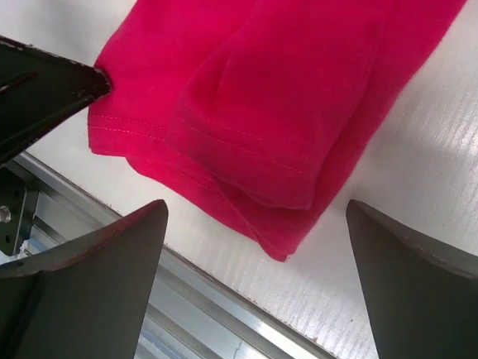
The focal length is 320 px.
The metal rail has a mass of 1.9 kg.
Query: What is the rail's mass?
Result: 1.9 kg
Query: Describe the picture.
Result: A folded pinkish-red cloth with stitched hems lies on a white surface with a metal edge, with dark gripper jaws around it.
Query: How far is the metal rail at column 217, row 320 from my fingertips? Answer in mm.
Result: Around 83mm.
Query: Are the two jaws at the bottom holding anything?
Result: No, the two jaws look open and aren't gripping anything.
